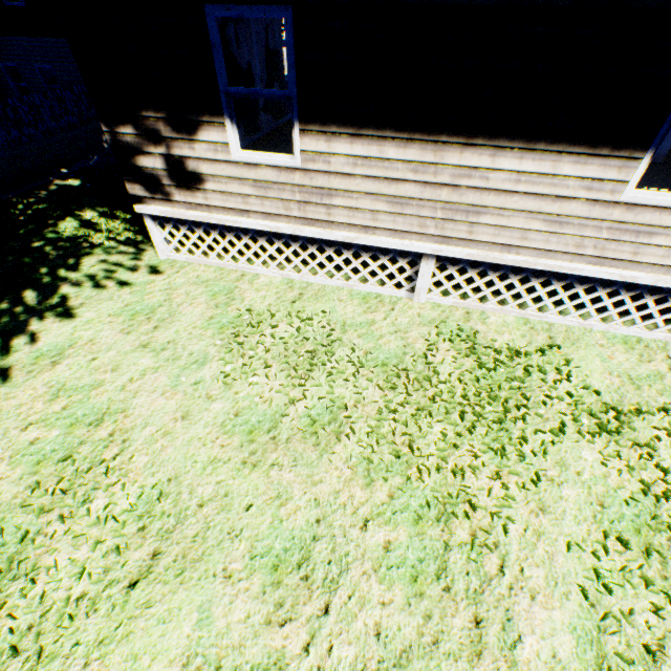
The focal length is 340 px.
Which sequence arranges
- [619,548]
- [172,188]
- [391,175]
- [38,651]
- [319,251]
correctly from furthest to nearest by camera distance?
1. [319,251]
2. [172,188]
3. [391,175]
4. [619,548]
5. [38,651]

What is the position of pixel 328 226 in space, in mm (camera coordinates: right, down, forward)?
(-105, -1678, 5188)

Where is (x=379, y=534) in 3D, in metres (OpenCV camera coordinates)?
(0.41, 1.87, 3.16)

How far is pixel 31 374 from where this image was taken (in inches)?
176

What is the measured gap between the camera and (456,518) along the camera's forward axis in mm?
3256

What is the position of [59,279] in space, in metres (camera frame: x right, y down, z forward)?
(-4.96, -1.01, 6.03)

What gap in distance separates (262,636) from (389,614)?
3.35 feet

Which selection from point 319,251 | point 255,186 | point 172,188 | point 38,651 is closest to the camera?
point 38,651

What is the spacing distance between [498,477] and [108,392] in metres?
4.74

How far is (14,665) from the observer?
2.50 metres

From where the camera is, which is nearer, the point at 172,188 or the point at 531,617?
the point at 531,617

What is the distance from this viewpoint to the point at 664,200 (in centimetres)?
387

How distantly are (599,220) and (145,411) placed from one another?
608 centimetres

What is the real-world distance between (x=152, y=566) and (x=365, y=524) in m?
1.93

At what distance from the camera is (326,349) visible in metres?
4.81

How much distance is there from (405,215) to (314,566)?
432cm

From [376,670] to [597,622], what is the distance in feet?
6.02

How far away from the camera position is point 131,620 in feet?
8.84

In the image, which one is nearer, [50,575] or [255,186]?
[50,575]

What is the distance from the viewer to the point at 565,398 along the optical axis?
14.1 feet

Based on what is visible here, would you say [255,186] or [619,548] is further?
[255,186]

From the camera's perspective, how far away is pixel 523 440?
385 cm

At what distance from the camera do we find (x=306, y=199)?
498 cm
